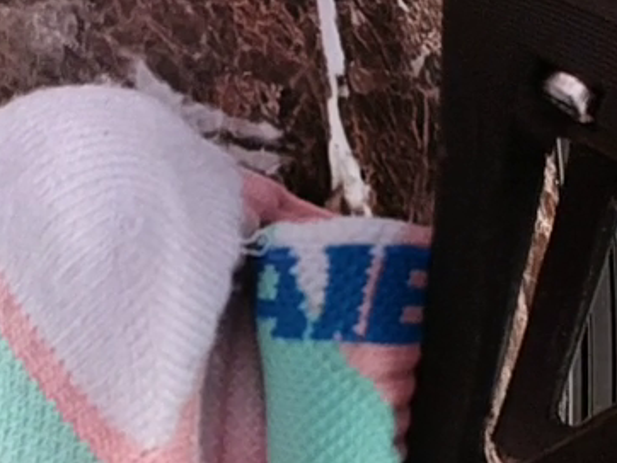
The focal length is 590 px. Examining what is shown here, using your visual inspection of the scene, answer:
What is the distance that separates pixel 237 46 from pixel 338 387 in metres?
0.061

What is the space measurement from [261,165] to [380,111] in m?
0.035

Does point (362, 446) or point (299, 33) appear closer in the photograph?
point (362, 446)

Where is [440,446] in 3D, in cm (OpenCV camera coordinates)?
(1.7, 2.9, 7.3)

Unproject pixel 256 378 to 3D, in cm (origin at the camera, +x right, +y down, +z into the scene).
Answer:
(-0.8, 2.1, 8.2)

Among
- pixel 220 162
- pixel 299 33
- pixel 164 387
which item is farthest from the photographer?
pixel 299 33

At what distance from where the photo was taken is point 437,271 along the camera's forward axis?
71 millimetres

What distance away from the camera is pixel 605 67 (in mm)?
51

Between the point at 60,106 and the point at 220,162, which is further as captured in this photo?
the point at 220,162

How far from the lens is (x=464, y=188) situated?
67 millimetres

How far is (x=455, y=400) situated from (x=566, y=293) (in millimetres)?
45

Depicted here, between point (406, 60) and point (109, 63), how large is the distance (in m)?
0.072

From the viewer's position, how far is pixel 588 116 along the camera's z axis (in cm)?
5.6

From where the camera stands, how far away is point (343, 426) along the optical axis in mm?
71

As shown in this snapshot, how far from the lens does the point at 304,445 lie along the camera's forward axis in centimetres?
7.2

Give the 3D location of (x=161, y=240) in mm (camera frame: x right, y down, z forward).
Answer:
(-17, 1, 66)

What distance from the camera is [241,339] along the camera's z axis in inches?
3.21

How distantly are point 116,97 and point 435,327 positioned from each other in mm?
51

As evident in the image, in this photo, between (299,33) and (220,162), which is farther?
(299,33)

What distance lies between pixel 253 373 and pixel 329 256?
0.021m

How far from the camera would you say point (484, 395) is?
7.3cm

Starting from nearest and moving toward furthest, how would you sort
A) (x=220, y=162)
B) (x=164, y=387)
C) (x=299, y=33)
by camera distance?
(x=164, y=387)
(x=220, y=162)
(x=299, y=33)

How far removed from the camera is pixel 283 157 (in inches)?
4.08
